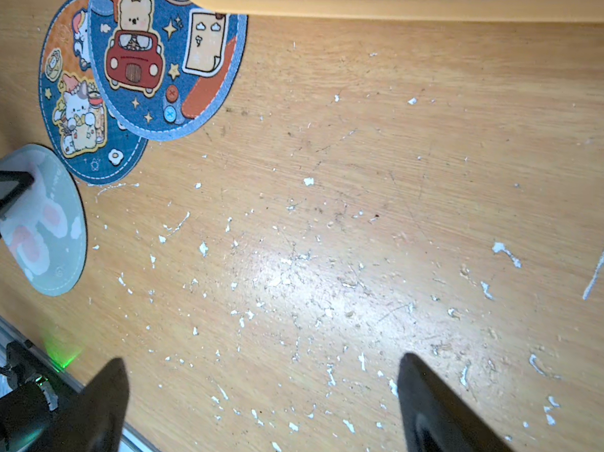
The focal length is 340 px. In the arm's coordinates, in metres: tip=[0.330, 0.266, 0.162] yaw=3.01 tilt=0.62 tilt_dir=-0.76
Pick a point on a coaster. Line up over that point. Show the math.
Coaster: pixel (169, 49)
Going straight down, the gripper lands at: (369, 240)
Offset right in the picture ≈ -0.167 m
Offset up in the picture ≈ 0.130 m
Picture right, in the arm's axes = (cos(yaw), sin(yaw)) = (cos(3.01), sin(3.01)) = (-0.991, 0.131)
Picture up, in the arm's axes = (-sin(yaw), cos(yaw)) = (-0.131, -0.991)
Move = offset right × picture right + offset up × picture up = -0.167 × (-0.991, 0.131) + 0.130 × (-0.131, -0.991) = (0.148, -0.151) m
Goal = tip + move = (0.330, 0.266) + (0.148, -0.151) = (0.478, 0.115) m
Length of the move = √(0.148² + (-0.151)²) = 0.211 m
Lined up before moving (within 0.02 m)? 0.211 ≥ 0.02, so no
